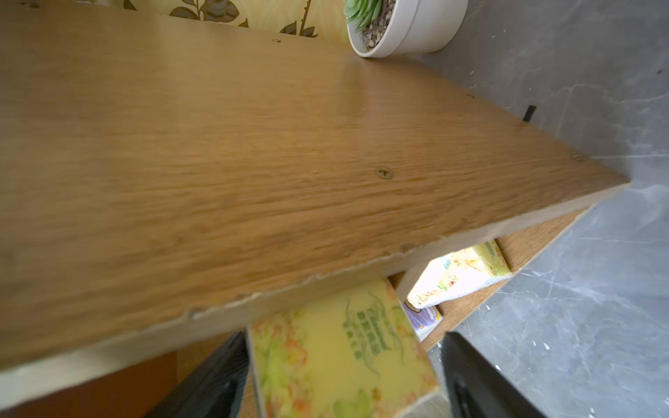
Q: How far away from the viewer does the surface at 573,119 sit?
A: I'd say 169 mm.
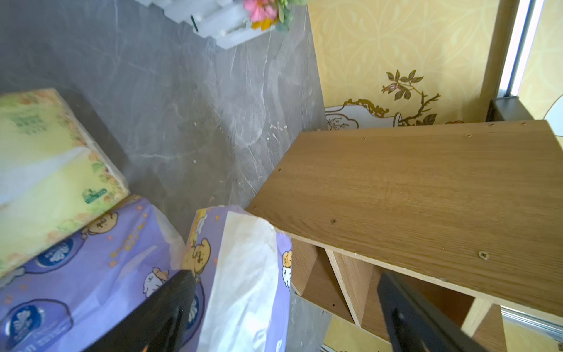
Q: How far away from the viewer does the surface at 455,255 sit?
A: I'd say 200 mm.
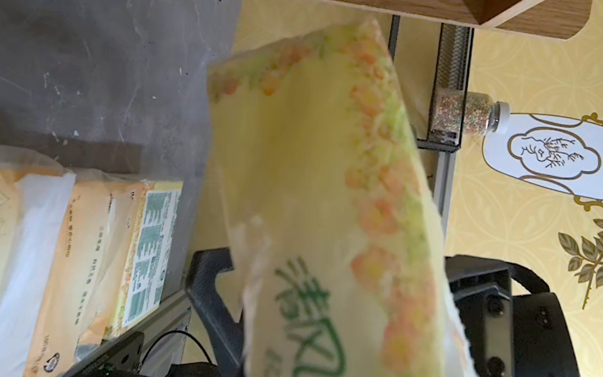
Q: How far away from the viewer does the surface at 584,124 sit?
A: I'd say 730 mm.
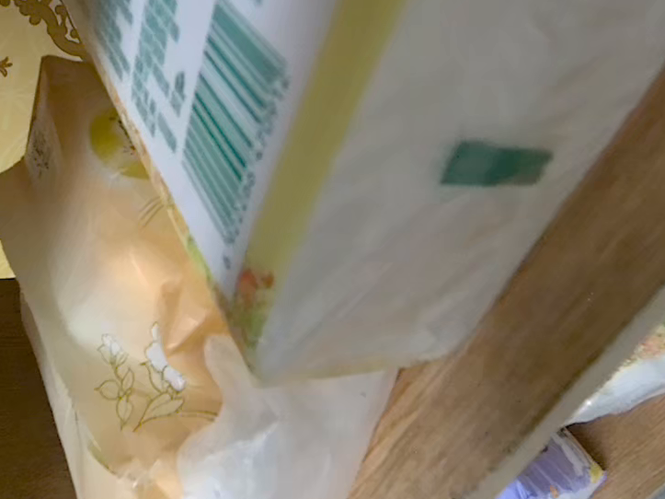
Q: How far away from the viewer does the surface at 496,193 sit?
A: I'd say 93 mm.
